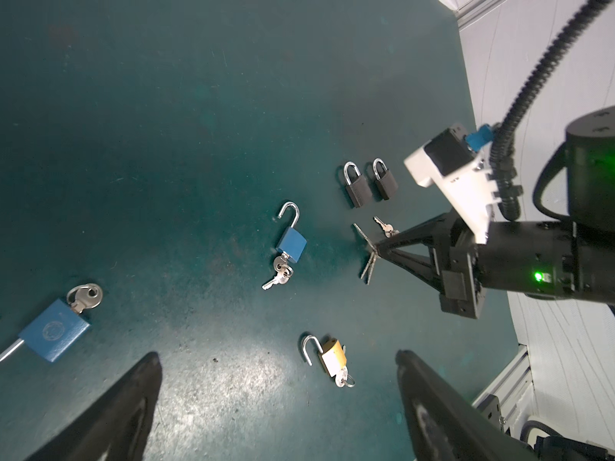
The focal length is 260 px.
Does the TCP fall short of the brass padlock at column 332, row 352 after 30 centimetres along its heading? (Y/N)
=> N
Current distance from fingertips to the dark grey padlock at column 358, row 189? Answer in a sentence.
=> Measured at the fingertips, my distance to the dark grey padlock at column 358, row 189 is 25.3 centimetres.
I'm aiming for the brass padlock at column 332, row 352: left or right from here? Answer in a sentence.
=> The brass padlock at column 332, row 352 is positioned to the gripper's right.
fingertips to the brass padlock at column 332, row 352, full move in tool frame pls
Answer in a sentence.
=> The TCP reaches the brass padlock at column 332, row 352 after a tool-frame translation of 5.7 centimetres to the right, 13.9 centimetres down and 11.5 centimetres forward.
